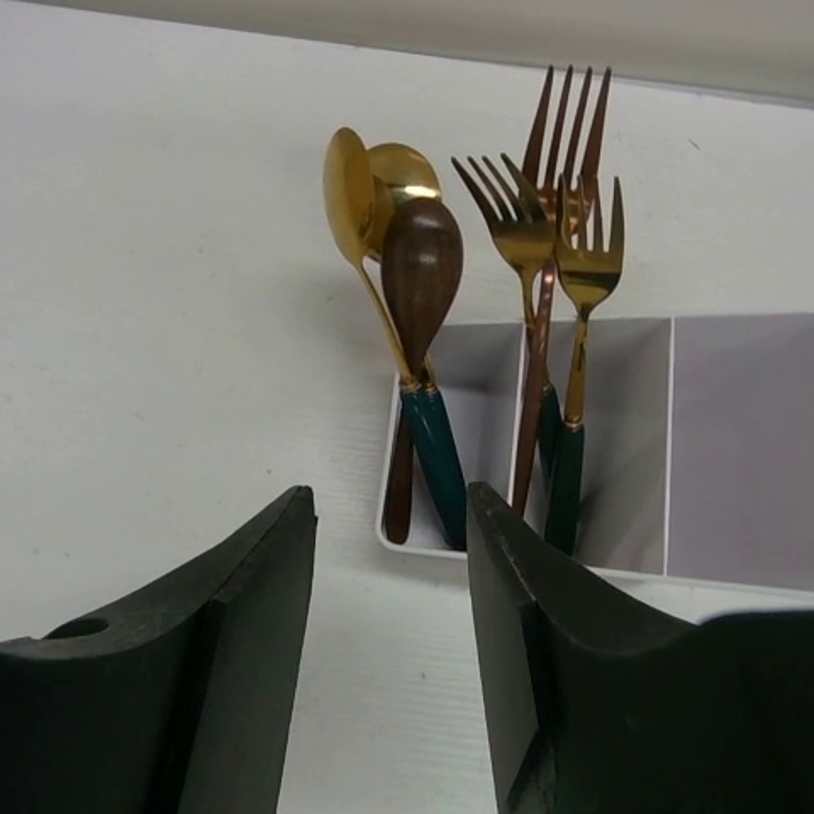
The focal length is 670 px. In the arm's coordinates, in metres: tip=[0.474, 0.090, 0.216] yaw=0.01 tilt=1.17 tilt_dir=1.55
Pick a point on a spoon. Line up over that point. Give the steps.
Spoon: at (423, 241)
Going straight down, the gripper lands at: (386, 549)
Offset right in the image: about 0.013 m
Offset up in the image: about 0.110 m
Image right, in the arm's axes = (cos(yaw), sin(yaw)) = (cos(0.01), sin(0.01)) = (1.000, 0.010)
Image up, in the arm's axes = (-sin(yaw), cos(yaw)) = (-0.010, 1.000)
Move = offset right * image right + offset up * image up = 0.013 * (1.000, 0.010) + 0.110 * (-0.010, 1.000) = (0.012, 0.110) m
New position = tip + move = (0.474, 0.090) + (0.012, 0.110) = (0.486, 0.200) m
Length of the move = sqrt(0.012^2 + 0.110^2) = 0.111 m
Lined up already (within 0.02 m)? 0.111 >= 0.02, so no
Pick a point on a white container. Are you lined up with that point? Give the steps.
White container: at (709, 411)
Going straight down, the gripper lands at: (386, 549)
Offset right in the image: about 0.148 m
Offset up in the image: about 0.061 m
Image right, in the arm's axes = (cos(yaw), sin(yaw)) = (cos(0.01), sin(0.01)) = (1.000, 0.010)
Image up, in the arm's axes = (-sin(yaw), cos(yaw)) = (-0.010, 1.000)
Move = offset right * image right + offset up * image up = 0.148 * (1.000, 0.010) + 0.061 * (-0.010, 1.000) = (0.147, 0.062) m
New position = tip + move = (0.474, 0.090) + (0.147, 0.062) = (0.621, 0.152) m
Length of the move = sqrt(0.147^2 + 0.062^2) = 0.160 m
Lined up (within 0.02 m)? 0.160 >= 0.02, so no
